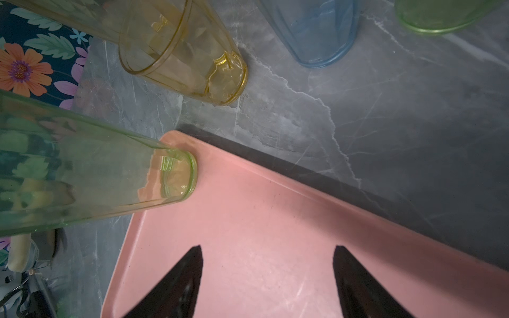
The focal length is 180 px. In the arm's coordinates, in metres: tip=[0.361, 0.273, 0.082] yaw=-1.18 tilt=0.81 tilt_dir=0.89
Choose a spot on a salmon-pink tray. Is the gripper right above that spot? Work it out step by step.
Salmon-pink tray: at (267, 228)
Where the gripper would land: (298, 233)
Gap right in the image ≈ -0.028 m
Gap up in the image ≈ 0.002 m
Image right, in the arm's axes = (cos(yaw), sin(yaw)) = (cos(-1.18), sin(-1.18)) = (0.381, -0.925)
Image up, in the arm's axes = (-sin(yaw), cos(yaw)) = (0.925, 0.381)
Move = gap right × image right + gap up × image up = -0.028 × (0.381, -0.925) + 0.002 × (0.925, 0.381) = (-0.009, 0.027) m
Goal = tip + move = (0.361, 0.273) + (-0.009, 0.027) = (0.352, 0.300) m
Distance to move = √((-0.009)² + 0.027²) = 0.028 m
Lined up (within 0.02 m)? 0.028 ≥ 0.02, so no
